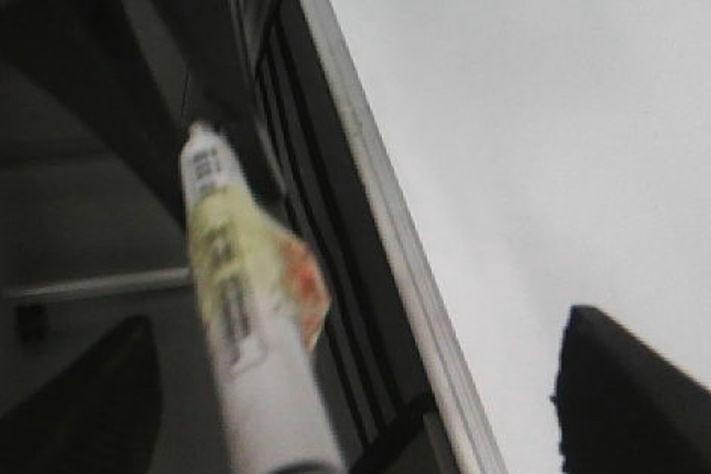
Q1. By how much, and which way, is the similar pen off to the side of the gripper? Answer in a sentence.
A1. The lateral move that lines the hand up with the similar pen is 0.020m to the left.

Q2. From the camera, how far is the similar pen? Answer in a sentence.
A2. Looking through the camera, the similar pen is about 0.115m away.

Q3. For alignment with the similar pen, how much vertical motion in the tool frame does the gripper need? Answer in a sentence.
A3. The gripper's vertical error to the similar pen, expressed in its own frame, is 0.008m up.

